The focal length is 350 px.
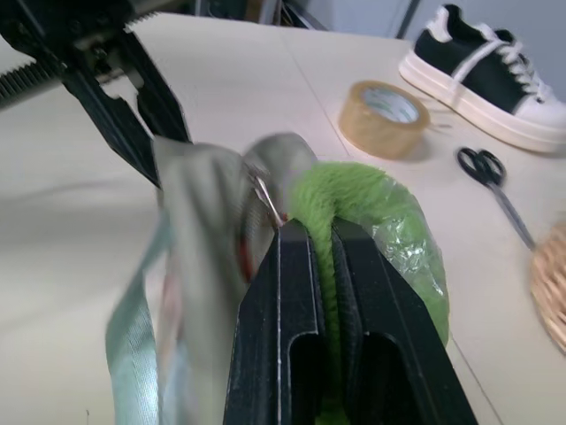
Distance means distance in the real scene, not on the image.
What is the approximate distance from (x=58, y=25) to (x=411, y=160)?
1.228 feet

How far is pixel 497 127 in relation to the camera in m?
0.484

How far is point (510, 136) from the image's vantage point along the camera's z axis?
481 millimetres

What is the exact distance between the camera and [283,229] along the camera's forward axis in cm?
8.4

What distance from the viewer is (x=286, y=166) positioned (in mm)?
124

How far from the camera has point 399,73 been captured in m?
0.555

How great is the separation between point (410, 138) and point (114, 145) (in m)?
0.333

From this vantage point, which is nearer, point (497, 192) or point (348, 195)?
point (348, 195)

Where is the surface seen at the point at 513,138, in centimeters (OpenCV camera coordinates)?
(32.5, -10.2, 48.0)

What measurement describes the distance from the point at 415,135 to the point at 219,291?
35.9 cm

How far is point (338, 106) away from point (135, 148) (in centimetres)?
35.5

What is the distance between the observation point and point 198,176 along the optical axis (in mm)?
116

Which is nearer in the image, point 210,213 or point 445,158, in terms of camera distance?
point 210,213

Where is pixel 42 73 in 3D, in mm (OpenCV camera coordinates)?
(-95, -56, 140)

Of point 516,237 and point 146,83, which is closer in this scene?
point 146,83

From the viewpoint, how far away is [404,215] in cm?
10.3

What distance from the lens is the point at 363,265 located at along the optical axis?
68 millimetres

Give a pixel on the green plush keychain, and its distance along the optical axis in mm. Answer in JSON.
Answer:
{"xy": [379, 221], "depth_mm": 101}
